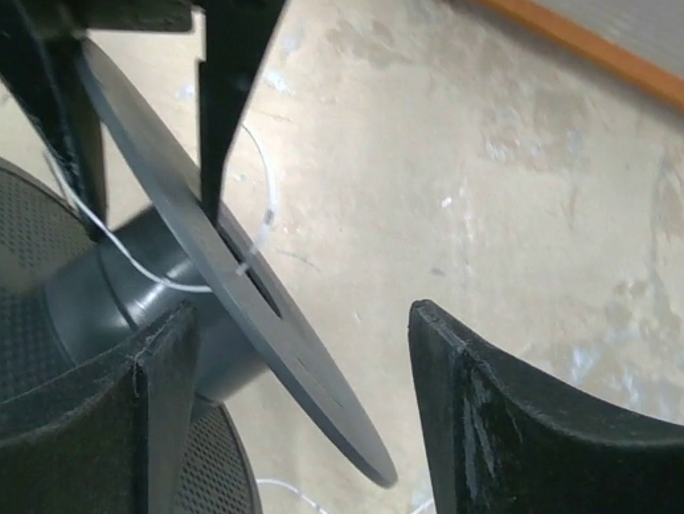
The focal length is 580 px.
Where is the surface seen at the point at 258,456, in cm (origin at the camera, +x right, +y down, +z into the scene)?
(-5.2, 12.3, 35.3)

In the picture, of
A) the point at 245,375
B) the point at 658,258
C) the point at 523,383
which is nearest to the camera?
the point at 523,383

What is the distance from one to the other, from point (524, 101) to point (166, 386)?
406 millimetres

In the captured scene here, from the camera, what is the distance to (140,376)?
0.310ft

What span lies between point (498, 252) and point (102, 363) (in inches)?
13.42

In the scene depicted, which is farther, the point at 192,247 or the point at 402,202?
the point at 402,202

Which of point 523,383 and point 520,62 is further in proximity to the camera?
point 520,62

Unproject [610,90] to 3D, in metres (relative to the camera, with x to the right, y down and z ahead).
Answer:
(0.207, -0.128, 0.453)

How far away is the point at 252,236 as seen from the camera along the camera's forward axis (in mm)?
400

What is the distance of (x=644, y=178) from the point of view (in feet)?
1.41

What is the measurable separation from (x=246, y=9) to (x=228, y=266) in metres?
0.07

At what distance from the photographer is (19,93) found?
0.16 m

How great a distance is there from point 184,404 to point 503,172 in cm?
34.9

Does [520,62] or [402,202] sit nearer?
[402,202]

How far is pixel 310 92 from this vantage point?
441 mm

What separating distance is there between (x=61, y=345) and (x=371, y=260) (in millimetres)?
242

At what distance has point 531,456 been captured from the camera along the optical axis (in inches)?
2.75

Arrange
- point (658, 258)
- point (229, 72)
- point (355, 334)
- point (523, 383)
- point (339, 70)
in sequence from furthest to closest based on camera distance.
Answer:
1. point (339, 70)
2. point (658, 258)
3. point (355, 334)
4. point (229, 72)
5. point (523, 383)

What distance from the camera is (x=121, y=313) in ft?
0.62

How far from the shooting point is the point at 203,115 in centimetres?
17.9

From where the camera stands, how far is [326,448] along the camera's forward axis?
1.171 ft

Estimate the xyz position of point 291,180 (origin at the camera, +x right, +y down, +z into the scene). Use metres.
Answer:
(-0.037, -0.055, 0.416)

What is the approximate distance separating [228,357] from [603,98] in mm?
381
